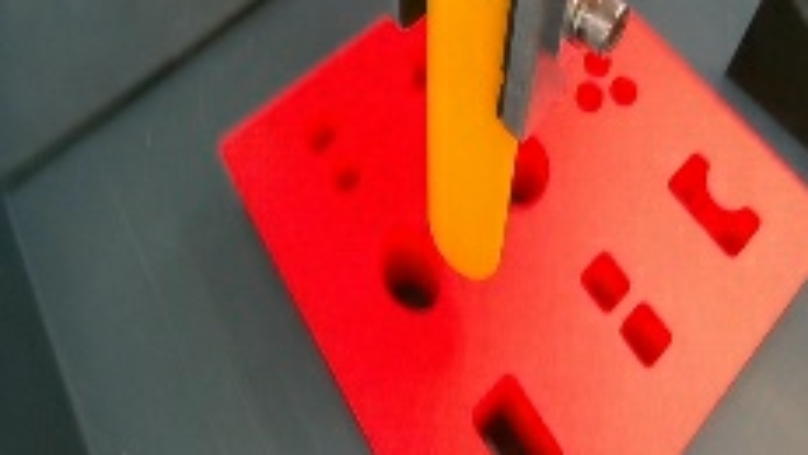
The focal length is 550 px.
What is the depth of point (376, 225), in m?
0.273
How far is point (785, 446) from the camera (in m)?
0.273
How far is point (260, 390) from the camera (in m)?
0.288
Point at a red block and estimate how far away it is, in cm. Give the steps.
Location: (519, 421)
Edges: (354, 413), (693, 74)
Apparent size = sqrt((693 - 354)^2 + (413 - 74)^2) = 479 px
Physical size: about 22.7 cm
Distance = focal length * physical size / apparent size = 550 * 22.7 / 479 = 26.1 cm
